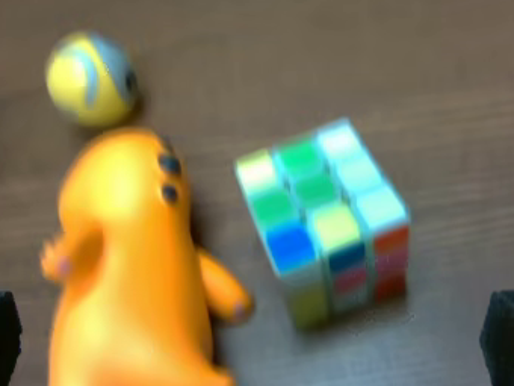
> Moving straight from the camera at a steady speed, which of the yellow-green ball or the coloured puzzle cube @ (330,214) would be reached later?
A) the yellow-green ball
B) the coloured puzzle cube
A
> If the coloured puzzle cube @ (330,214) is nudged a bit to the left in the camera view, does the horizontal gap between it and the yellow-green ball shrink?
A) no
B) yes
B
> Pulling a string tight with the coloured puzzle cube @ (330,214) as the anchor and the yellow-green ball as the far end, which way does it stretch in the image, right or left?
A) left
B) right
A
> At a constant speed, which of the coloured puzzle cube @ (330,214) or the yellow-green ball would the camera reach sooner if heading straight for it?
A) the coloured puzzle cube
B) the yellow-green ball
A
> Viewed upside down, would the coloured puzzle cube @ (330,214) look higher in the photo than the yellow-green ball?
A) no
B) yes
B
